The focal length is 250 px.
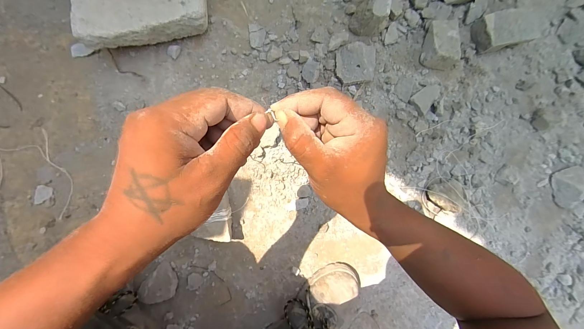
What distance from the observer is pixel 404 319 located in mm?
581

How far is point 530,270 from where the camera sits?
0.64m

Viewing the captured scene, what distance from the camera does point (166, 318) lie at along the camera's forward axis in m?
0.49

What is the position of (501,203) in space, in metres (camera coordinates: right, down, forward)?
(0.535, 0.099, 0.628)

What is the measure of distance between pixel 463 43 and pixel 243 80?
1.820 ft

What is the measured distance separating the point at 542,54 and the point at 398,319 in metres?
0.79

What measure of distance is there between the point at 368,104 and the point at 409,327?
0.53 meters

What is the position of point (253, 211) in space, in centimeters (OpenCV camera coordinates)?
(-8.1, 9.9, 51.5)

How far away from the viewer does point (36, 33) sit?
1.491 feet

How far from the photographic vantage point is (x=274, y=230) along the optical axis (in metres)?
0.53

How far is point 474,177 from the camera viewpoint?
0.59m

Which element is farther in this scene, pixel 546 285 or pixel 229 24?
pixel 546 285

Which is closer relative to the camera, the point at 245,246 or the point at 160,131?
the point at 160,131

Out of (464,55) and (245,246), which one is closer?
(245,246)

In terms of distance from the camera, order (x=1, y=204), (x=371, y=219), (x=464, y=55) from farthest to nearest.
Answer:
(x=464, y=55) > (x=1, y=204) > (x=371, y=219)

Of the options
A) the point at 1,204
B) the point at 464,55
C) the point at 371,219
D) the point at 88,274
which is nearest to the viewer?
the point at 88,274

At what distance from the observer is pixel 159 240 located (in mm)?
141

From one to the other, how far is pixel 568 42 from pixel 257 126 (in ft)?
3.24

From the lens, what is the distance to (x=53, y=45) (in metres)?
0.46

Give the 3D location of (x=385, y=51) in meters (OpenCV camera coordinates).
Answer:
(0.213, -0.258, 0.561)

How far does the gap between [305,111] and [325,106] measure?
16 millimetres

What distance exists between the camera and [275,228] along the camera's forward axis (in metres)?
0.53

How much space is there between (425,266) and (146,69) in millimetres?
554
